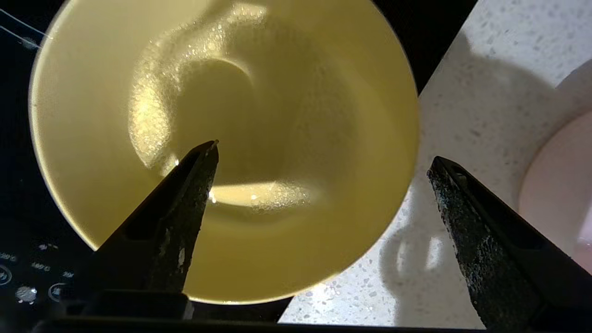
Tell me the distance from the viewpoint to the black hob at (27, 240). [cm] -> Roughly 14.5 cm.
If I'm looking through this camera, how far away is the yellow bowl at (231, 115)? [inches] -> Its depth is about 6.0 in.
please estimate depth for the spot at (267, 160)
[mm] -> The depth is 161 mm.
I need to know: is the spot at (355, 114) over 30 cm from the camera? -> Nope
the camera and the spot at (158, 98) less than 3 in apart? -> Nope
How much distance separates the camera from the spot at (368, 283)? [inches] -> Roughly 8.1 in from the viewpoint.
